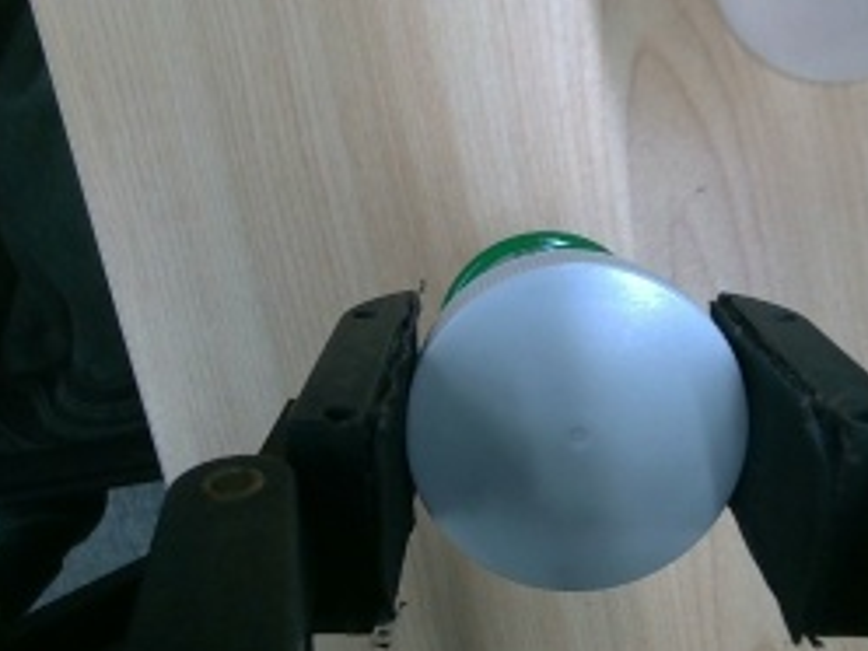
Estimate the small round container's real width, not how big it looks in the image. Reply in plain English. Something like 39 millimeters.
